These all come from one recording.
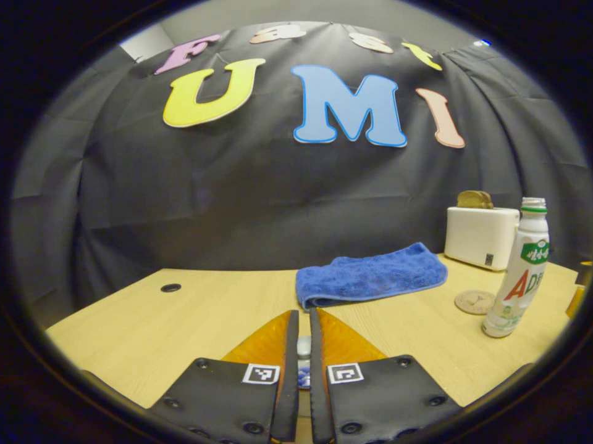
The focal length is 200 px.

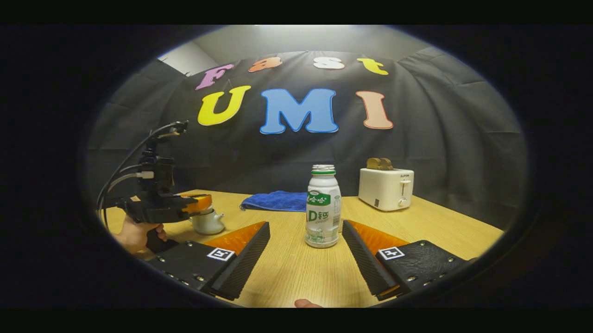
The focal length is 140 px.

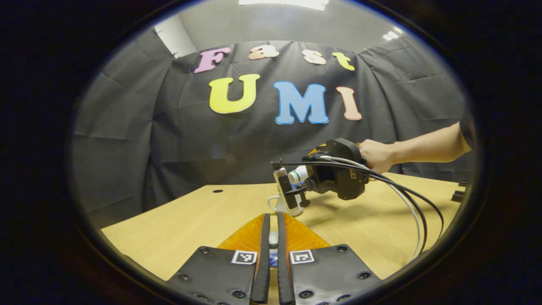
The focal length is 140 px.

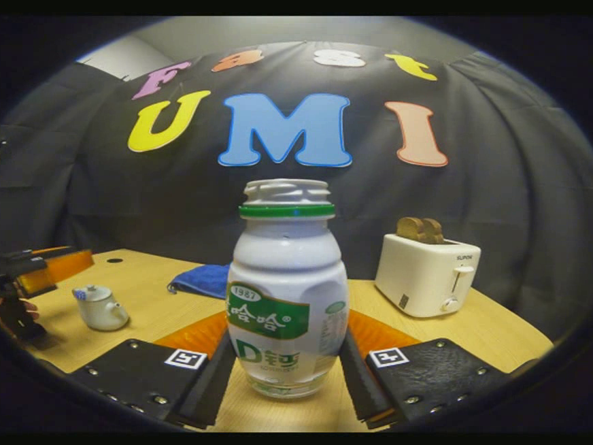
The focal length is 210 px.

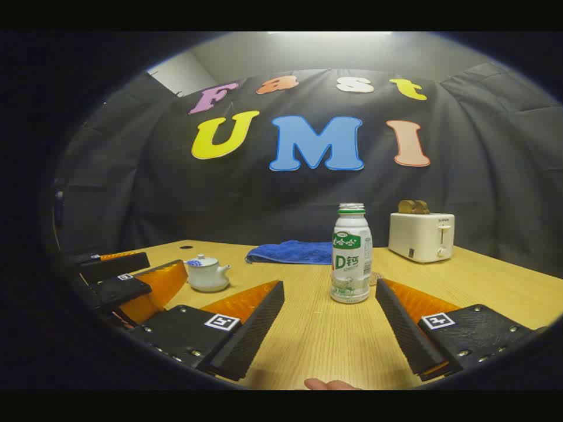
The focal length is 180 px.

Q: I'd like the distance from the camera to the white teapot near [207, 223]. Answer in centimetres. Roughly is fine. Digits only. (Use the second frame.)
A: 24
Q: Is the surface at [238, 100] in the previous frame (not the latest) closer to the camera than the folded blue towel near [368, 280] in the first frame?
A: no
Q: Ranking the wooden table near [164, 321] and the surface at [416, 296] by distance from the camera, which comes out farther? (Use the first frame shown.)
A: surface at [416, 296]
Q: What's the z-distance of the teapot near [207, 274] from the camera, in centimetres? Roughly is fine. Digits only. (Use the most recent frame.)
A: 28
